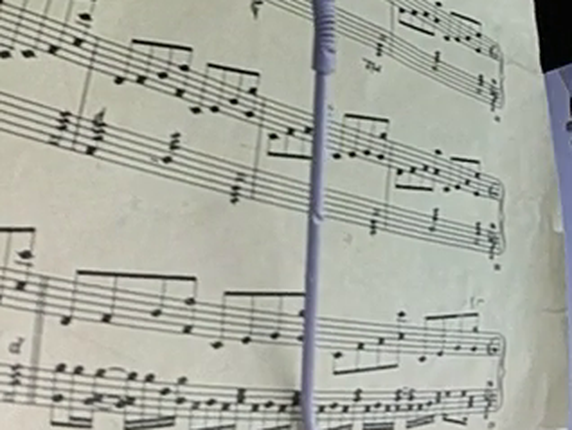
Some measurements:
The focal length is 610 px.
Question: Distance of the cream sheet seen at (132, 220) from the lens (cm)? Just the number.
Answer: 11.3

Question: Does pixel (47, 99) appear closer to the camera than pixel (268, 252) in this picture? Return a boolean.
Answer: True

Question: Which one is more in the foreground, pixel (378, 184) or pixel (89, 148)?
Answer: pixel (89, 148)

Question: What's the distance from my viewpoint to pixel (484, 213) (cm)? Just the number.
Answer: 17.1

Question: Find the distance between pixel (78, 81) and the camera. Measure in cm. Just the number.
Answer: 10.9

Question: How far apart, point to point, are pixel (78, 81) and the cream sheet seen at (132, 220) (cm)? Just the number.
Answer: 2.8

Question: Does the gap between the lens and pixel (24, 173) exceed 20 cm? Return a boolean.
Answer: False

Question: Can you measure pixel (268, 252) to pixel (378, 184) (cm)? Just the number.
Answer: 3.6

